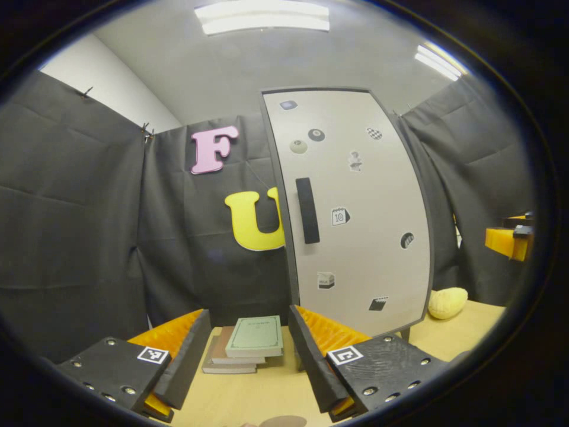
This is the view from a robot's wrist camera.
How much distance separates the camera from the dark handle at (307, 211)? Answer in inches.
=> It's about 16.5in away.
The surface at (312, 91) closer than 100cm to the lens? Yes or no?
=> Yes.
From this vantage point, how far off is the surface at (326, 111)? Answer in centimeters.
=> Maybe 49.0cm.
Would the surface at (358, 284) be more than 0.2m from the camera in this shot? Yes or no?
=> Yes.
